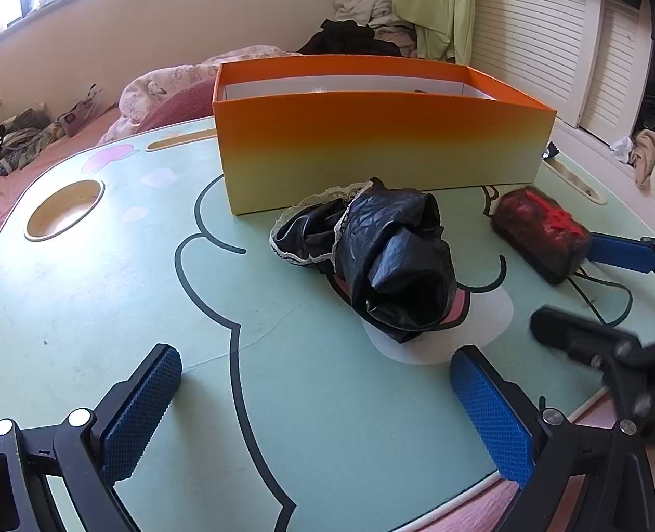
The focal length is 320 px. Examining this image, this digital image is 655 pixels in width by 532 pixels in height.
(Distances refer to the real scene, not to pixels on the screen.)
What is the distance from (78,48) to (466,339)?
1.417 metres

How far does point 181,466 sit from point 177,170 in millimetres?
200

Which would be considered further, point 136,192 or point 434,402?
point 136,192

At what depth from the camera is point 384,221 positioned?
4.05 inches

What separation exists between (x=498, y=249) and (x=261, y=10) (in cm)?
129.5

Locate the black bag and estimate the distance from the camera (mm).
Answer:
(394, 263), 96 mm

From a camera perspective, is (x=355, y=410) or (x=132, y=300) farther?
(x=132, y=300)

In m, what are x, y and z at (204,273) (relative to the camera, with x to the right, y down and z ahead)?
(-0.059, 0.004, 0.145)

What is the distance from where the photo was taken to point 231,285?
14.1 cm

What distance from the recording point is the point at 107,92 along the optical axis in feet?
2.921

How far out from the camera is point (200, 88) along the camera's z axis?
31.4 centimetres

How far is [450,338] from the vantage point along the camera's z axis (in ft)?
0.413

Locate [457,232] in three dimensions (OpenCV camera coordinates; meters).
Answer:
(0.075, -0.019, 0.174)

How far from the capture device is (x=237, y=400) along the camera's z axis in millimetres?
104

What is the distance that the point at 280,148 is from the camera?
0.155 metres

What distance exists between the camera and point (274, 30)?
101.5cm

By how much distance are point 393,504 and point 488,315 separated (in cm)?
9.3

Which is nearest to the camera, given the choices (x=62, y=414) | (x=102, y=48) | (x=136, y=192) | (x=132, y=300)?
(x=62, y=414)
